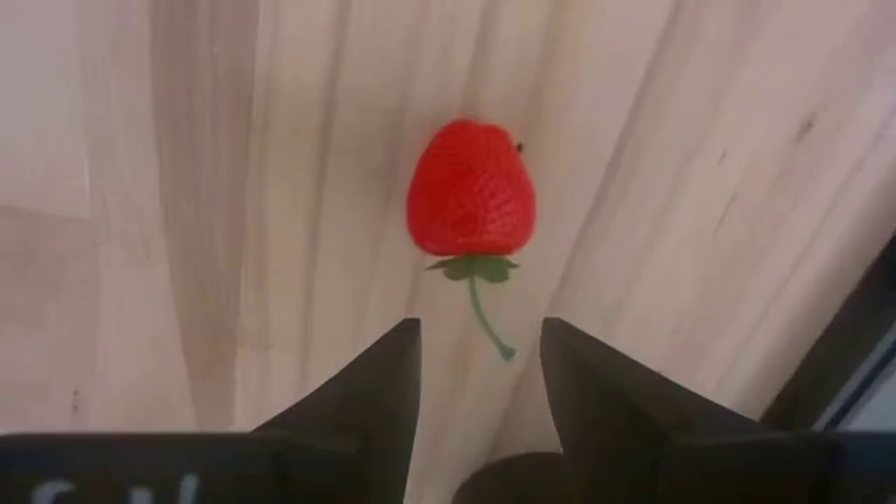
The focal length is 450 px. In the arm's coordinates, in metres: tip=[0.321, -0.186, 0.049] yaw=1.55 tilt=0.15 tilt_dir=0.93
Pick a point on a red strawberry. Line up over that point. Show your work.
Red strawberry: at (471, 196)
Going straight down, the gripper lands at: (464, 266)
Offset right in the image ≈ 0.000 m
Offset up in the image ≈ 0.026 m
Image right, in the arm's axes = (cos(yaw), sin(yaw)) = (cos(1.55), sin(1.55)) = (0.021, 1.000)
Image up, in the arm's axes = (-sin(yaw), cos(yaw)) = (-1.000, 0.021)
Move = offset right * image right + offset up * image up = 0.000 * (0.021, 1.000) + 0.026 * (-1.000, 0.021) = (-0.026, 0.001) m
Target = tip + move = (0.321, -0.186) + (-0.026, 0.001) = (0.295, -0.185) m
Distance to move = sqrt((-0.026)^2 + 0.001^2) = 0.026 m
Lined up before moving (within 0.02 m)? 0.026 >= 0.02, so no
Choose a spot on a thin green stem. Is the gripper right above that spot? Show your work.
Thin green stem: at (506, 349)
Going straight down, the gripper lands at: (464, 266)
Offset right in the image ≈ 0.024 m
Offset up in the image ≈ -0.057 m
Image right, in the arm's axes = (cos(yaw), sin(yaw)) = (cos(1.55), sin(1.55)) = (0.021, 1.000)
Image up, in the arm's axes = (-sin(yaw), cos(yaw)) = (-1.000, 0.021)
Move = offset right * image right + offset up * image up = 0.024 * (0.021, 1.000) + (-0.057) * (-1.000, 0.021) = (0.058, 0.023) m
Target = tip + move = (0.321, -0.186) + (0.058, 0.023) = (0.379, -0.163) m
Distance to move = sqrt(0.058^2 + 0.023^2) = 0.062 m
Lined up (within 0.02 m)? 0.062 >= 0.02, so no
